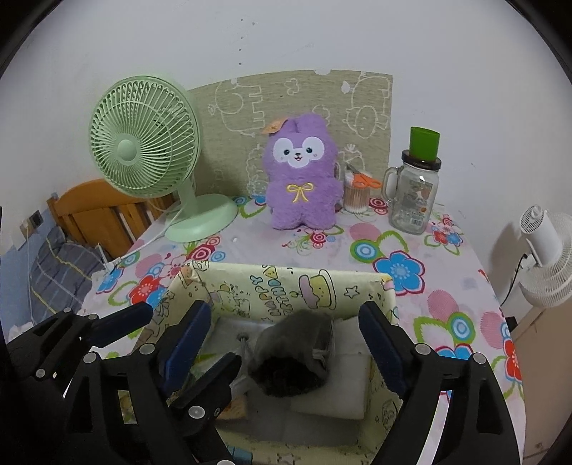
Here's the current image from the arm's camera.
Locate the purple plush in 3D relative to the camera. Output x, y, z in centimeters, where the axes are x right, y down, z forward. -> 3.4, -8.6, 35.7
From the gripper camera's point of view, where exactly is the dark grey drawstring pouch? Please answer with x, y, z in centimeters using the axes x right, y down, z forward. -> 0.3, 8.1, 13.7
